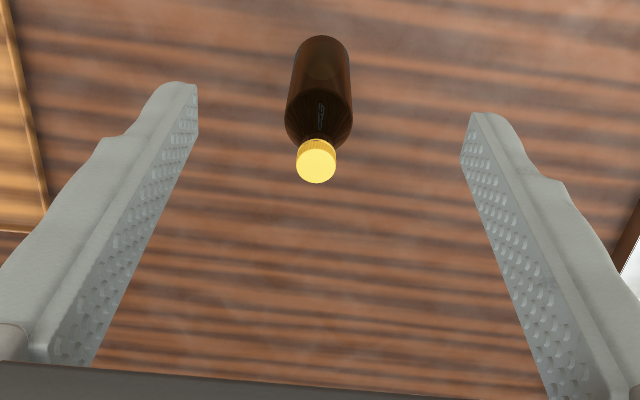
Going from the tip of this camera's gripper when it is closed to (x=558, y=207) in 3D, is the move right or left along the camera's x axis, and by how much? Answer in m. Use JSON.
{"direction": "right", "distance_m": 0.049}

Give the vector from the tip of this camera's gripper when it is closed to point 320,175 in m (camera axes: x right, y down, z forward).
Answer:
(-0.003, 0.006, 0.218)

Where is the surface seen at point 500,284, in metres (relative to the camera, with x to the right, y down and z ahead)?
(0.239, 0.112, 0.726)

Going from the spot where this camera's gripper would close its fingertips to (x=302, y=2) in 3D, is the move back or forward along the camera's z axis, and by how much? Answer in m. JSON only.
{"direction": "forward", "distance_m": 0.367}

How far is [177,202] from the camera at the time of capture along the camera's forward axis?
665 millimetres

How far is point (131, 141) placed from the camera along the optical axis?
0.414 ft

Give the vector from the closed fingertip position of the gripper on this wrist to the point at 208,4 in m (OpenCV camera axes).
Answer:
(-0.113, -0.168, 0.370)

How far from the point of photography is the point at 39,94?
0.592 m

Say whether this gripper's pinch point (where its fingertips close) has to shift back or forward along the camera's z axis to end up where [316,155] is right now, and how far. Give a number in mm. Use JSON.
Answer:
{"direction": "forward", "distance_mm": 210}

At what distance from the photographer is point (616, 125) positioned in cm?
59.7

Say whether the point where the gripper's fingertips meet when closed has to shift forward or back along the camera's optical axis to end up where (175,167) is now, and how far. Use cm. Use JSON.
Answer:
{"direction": "back", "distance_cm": 2.6}

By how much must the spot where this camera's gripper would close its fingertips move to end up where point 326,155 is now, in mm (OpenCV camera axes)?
(1, -7, 209)

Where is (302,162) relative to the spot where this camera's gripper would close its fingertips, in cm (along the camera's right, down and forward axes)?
(-1.6, -0.3, 21.3)

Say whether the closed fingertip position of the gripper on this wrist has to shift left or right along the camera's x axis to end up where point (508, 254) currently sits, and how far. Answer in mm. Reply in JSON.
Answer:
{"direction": "right", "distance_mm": 38}

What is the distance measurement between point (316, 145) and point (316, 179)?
0.025m

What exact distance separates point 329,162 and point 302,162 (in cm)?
1.9

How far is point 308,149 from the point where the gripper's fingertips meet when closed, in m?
0.209

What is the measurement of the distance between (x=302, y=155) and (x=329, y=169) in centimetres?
2.2

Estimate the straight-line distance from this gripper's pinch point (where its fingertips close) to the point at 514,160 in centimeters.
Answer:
5.5

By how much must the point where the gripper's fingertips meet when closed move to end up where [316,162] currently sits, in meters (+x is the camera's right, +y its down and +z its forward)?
(-0.006, -0.003, 0.213)
